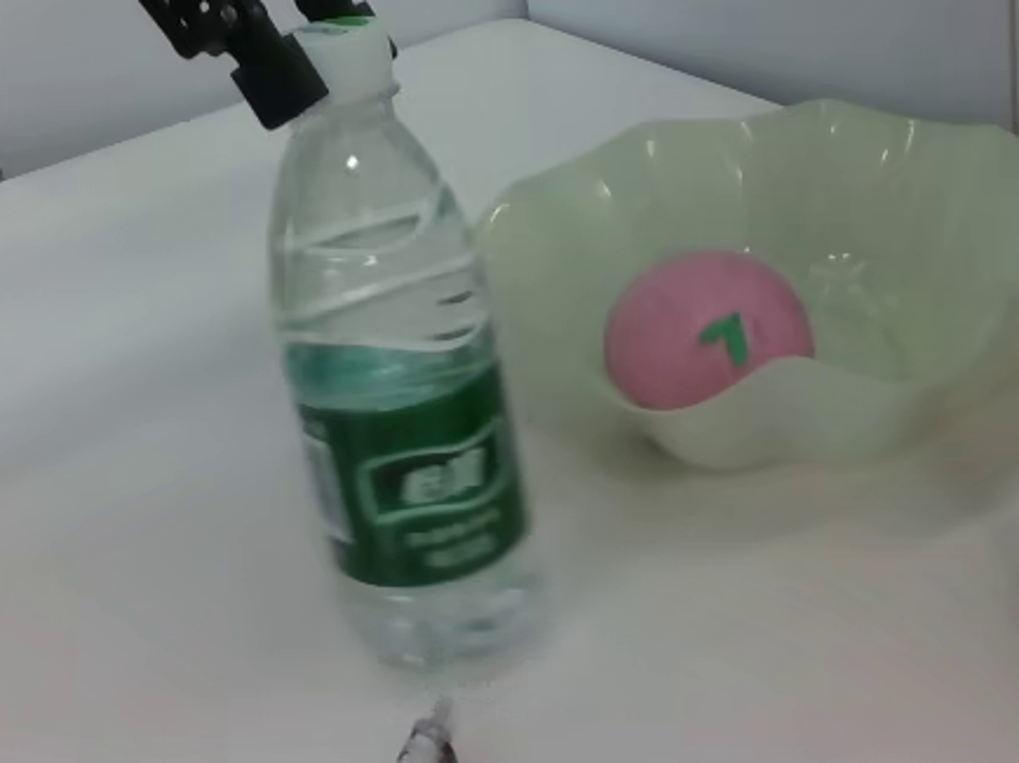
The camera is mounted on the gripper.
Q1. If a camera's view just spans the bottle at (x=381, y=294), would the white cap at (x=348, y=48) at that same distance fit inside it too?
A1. yes

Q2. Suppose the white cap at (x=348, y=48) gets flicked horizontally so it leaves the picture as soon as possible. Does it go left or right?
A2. left

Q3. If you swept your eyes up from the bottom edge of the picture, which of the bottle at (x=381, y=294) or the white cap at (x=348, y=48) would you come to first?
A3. the bottle

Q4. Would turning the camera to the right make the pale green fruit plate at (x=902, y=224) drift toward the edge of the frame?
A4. no

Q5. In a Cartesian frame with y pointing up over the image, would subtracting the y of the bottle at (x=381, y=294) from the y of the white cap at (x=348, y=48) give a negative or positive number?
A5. positive

